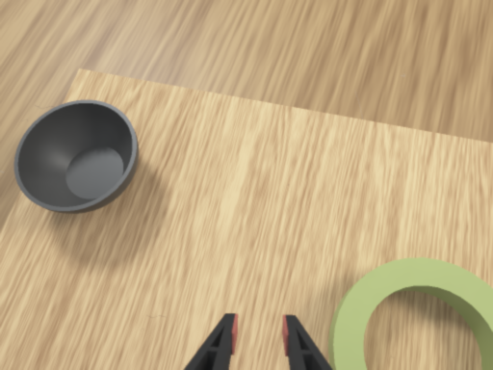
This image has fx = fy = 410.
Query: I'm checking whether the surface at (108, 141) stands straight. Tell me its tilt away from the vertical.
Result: 46°
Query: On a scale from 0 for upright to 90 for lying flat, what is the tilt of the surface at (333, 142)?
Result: 90°
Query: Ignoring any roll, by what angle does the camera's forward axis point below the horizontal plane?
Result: 68°
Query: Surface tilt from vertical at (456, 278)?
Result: 90°
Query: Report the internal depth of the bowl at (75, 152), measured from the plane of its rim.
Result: 0.032 meters
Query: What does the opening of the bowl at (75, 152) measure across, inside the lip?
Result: 0.079 meters
